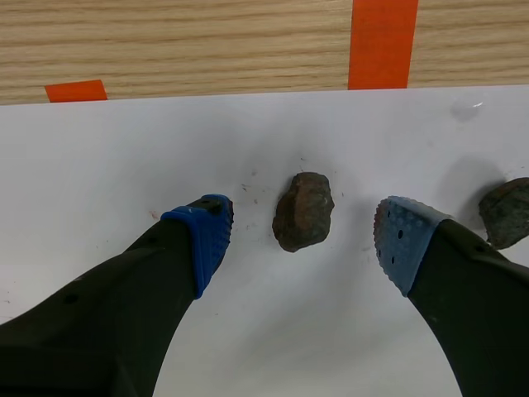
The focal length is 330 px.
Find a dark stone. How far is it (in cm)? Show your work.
Location: (506, 212)
Endpoints: (503, 184), (503, 248)
Size in the image = 248 - 184 = 64 px
Physical size ≈ 2.4 cm
Distance from the camera = focal length * physical size / size in the image = 330 * 2.4 / 64 = 12.4 cm
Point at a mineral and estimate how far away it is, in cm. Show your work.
Location: (303, 211)
Endpoints: (296, 250), (311, 172)
Size in the image = sqrt((311 - 296)^2 + (250 - 172)^2) = 79 px
Physical size ≈ 2.9 cm
Distance from the camera = focal length * physical size / size in the image = 330 * 2.9 / 79 = 12.1 cm
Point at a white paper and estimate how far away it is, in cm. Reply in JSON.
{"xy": [248, 141], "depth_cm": 12.0}
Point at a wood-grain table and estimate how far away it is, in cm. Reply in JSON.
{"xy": [207, 41], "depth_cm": 10.6}
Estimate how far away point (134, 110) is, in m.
0.114
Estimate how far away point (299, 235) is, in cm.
11.4
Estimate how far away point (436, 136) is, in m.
0.120
